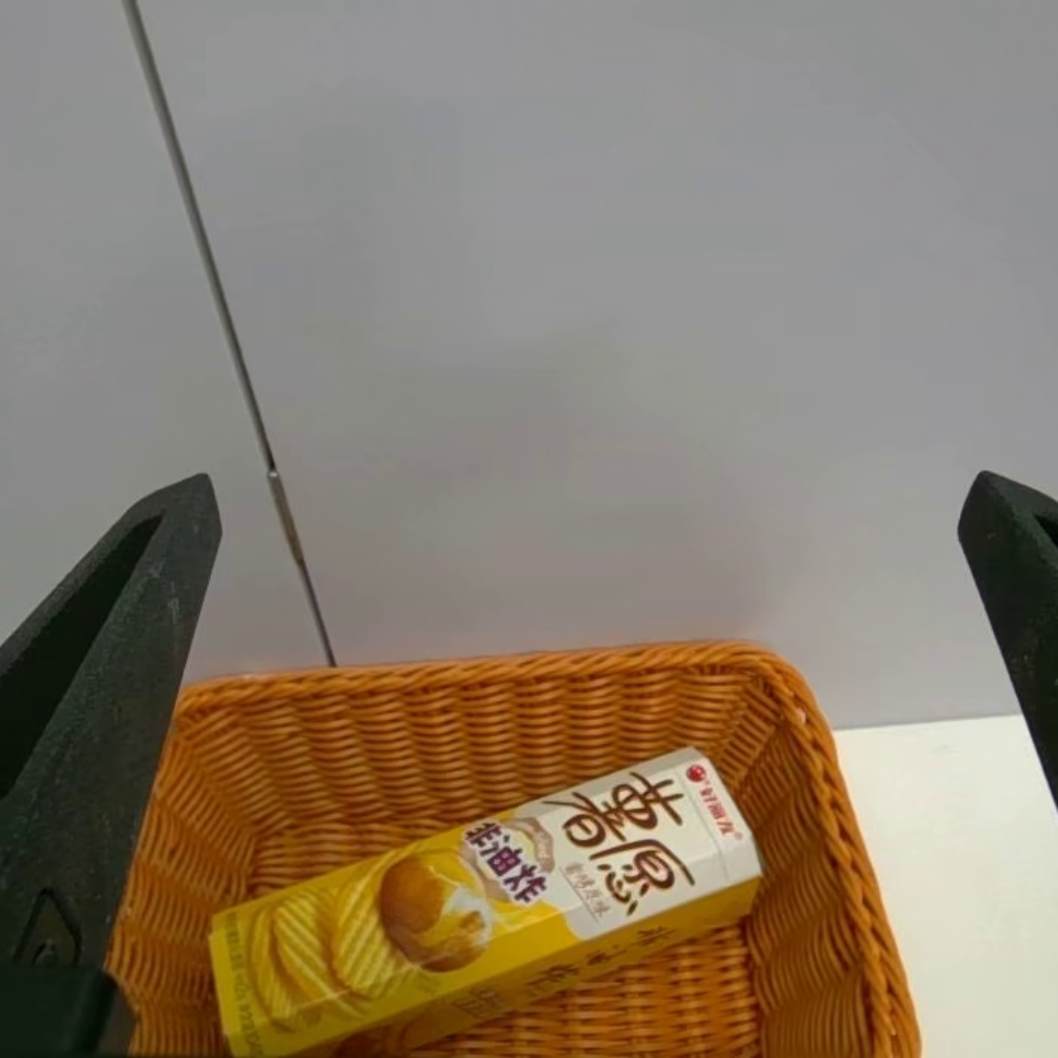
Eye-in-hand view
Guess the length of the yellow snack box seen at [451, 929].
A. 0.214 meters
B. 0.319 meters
A.
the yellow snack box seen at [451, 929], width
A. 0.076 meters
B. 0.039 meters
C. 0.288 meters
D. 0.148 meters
A.
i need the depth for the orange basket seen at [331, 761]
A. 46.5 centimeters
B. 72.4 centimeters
A.
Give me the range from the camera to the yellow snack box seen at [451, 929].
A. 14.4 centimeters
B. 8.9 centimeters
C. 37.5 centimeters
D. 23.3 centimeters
C.
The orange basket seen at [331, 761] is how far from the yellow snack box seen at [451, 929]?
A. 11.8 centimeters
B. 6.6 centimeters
A.
